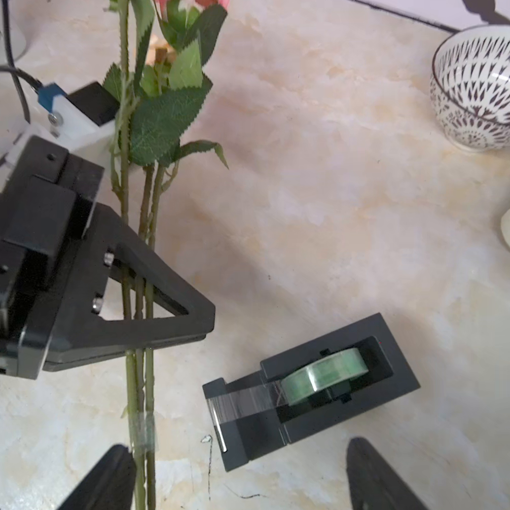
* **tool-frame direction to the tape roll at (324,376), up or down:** Down
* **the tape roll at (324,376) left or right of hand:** Right
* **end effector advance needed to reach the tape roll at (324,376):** 75 millimeters
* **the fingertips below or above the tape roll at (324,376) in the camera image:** Below
